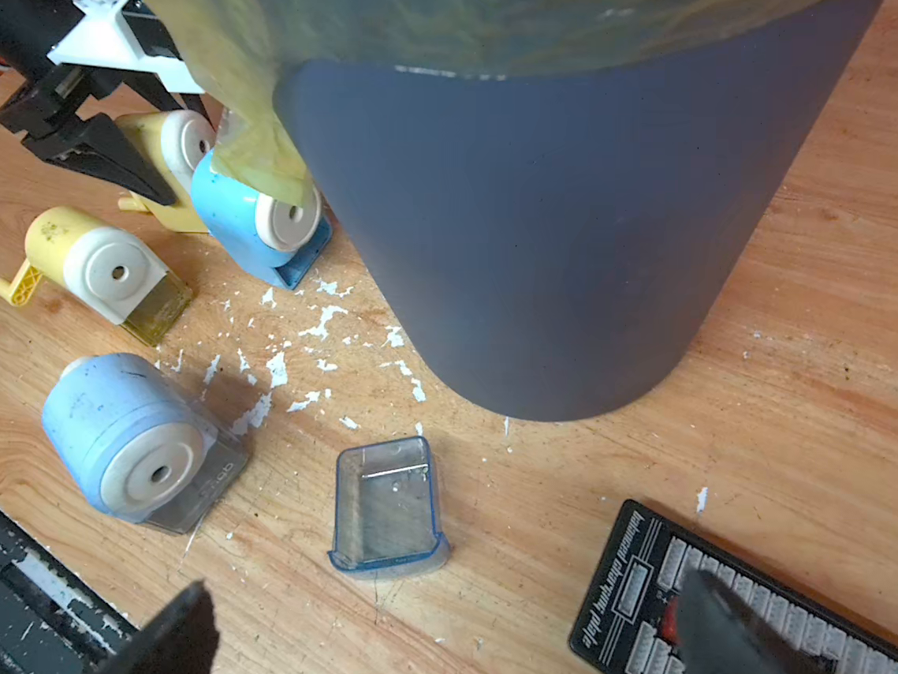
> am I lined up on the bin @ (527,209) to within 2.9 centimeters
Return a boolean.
False
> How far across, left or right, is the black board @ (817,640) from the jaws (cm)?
15.0 right
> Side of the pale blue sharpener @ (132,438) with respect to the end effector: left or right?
left
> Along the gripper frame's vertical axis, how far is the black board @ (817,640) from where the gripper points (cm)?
12.3 down
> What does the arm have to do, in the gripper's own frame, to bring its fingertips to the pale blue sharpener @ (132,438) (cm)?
14.4 left, 7.1 down, 12.5 forward
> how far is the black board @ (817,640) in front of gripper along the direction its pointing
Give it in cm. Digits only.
7.4
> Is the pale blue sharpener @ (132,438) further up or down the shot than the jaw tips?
Up
